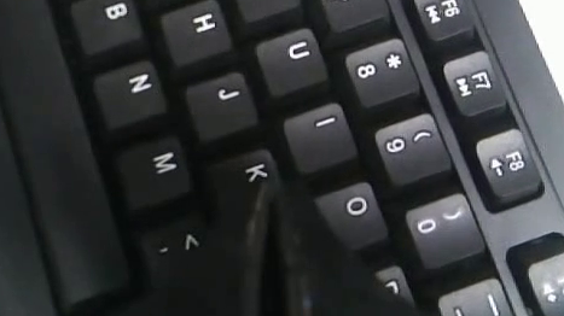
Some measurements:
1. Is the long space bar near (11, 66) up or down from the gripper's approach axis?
up
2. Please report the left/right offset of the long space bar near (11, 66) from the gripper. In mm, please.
left by 61 millimetres
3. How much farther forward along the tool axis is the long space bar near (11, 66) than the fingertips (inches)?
1.3 inches
